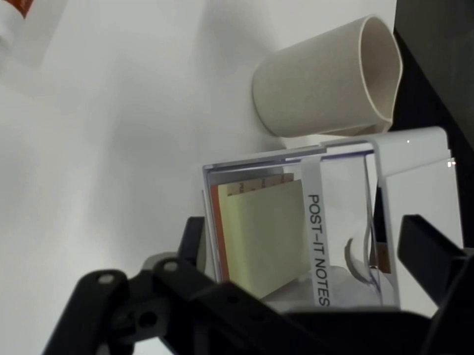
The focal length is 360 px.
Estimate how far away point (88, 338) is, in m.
0.085
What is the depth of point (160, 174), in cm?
24.7
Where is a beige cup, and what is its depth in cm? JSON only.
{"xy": [325, 83], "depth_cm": 26.4}
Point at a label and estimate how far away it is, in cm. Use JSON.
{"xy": [310, 163], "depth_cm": 19.9}
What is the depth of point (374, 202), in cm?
18.2
